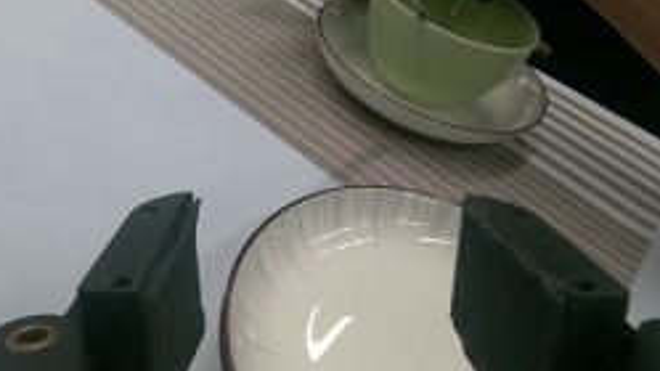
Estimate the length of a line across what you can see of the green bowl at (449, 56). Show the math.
Real span ≈ 10.1 cm
Edge pixels: (369, 6), (508, 70)
Apparent span = √((508 - 369)² + (70 - 6)²) = 153 px
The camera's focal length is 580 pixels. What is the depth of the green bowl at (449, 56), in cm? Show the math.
Distance from the camera = focal length × real span / apparent span = 580 × 10.1 / 153 = 38.3 cm
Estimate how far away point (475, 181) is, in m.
0.382
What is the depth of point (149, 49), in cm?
38.5
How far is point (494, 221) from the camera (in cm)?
9.5
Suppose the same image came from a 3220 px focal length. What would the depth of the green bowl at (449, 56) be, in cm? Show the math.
Distance from the camera = focal length × real span / apparent span = 3220 × 10.1 / 153 = 212.6 cm
